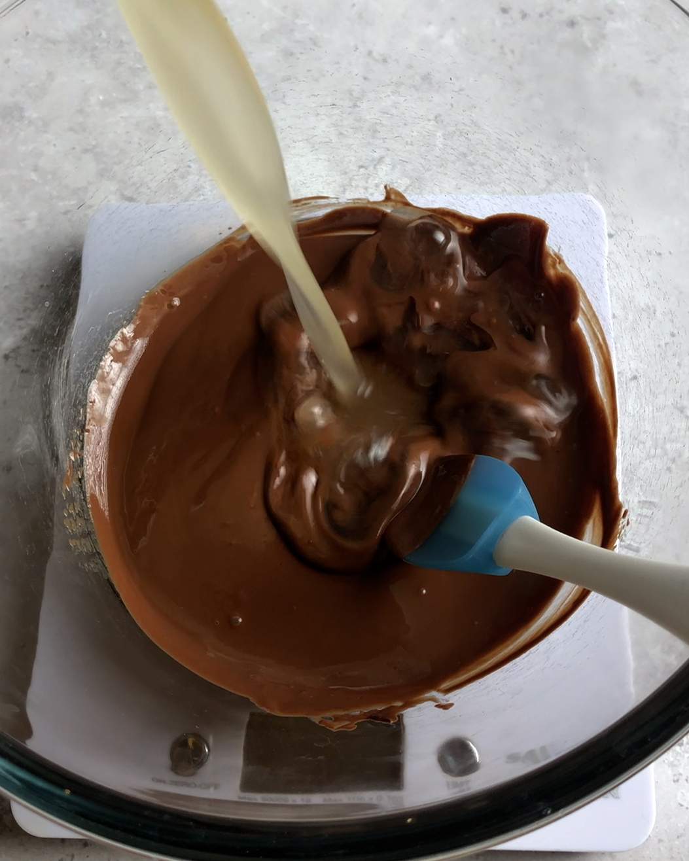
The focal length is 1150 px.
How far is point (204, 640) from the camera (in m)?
0.361
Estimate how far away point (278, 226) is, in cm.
34.1
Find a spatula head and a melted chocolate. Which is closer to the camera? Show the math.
Spatula head: pixel (477, 520), depth ≈ 32.8 cm
Melted chocolate: pixel (335, 472), depth ≈ 37.3 cm
Comparison: 32.8 < 37.3
Closer: spatula head
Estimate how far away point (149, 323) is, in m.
0.397
